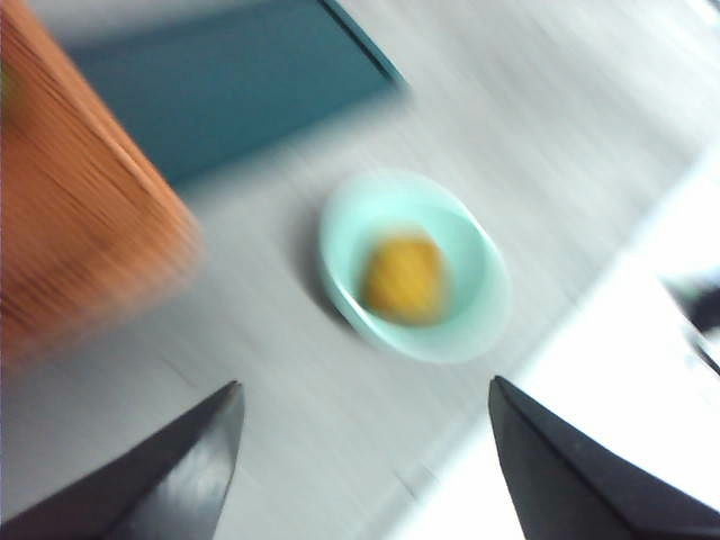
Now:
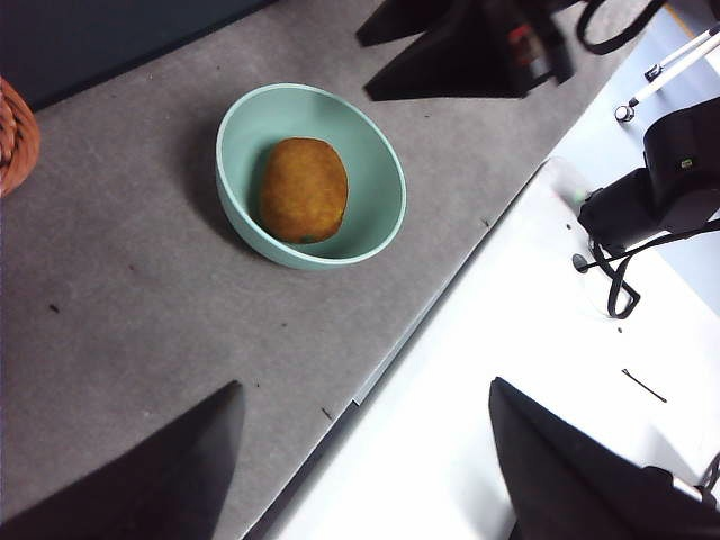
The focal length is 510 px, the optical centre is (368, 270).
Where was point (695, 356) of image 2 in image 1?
out of view
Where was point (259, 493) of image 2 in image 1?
out of view
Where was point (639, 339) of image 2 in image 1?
out of view
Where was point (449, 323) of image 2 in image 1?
hidden
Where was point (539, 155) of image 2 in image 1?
[627, 229]
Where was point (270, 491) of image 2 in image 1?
out of view
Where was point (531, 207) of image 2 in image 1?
[618, 283]
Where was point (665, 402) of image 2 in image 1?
out of view
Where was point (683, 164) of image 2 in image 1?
out of view
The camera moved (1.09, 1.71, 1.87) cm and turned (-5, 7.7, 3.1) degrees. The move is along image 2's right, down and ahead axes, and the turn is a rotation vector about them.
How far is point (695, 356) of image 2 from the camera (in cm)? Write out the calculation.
Same point in image 1: out of view, so can't triangulate
Estimated depth ≈ 50.3 cm
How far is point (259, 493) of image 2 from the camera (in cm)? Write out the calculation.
Same point in image 1: out of view, so can't triangulate
Estimated depth ≈ 27.6 cm
